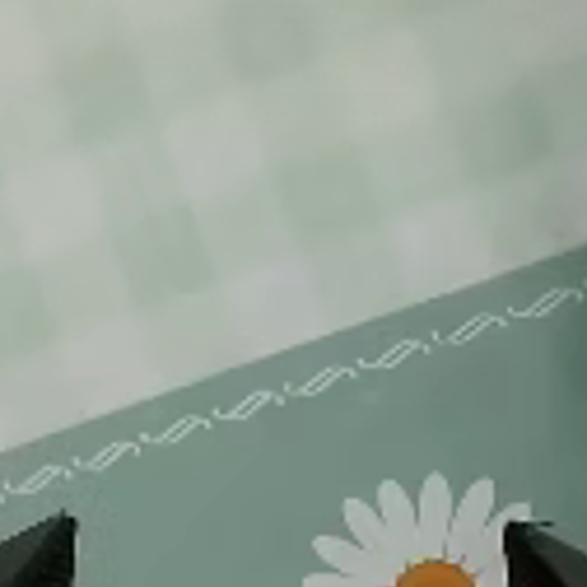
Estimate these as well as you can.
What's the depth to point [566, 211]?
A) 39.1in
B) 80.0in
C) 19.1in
C
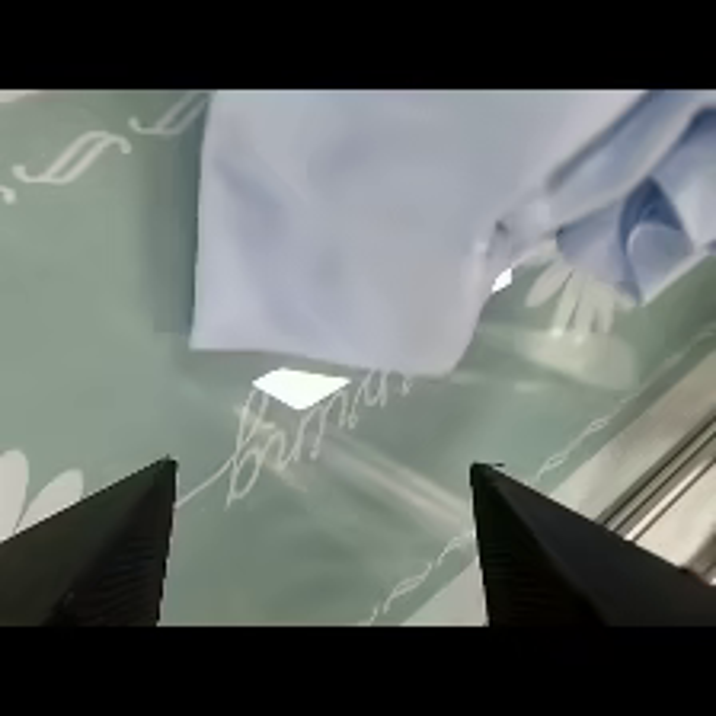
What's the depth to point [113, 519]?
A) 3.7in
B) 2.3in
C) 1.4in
A
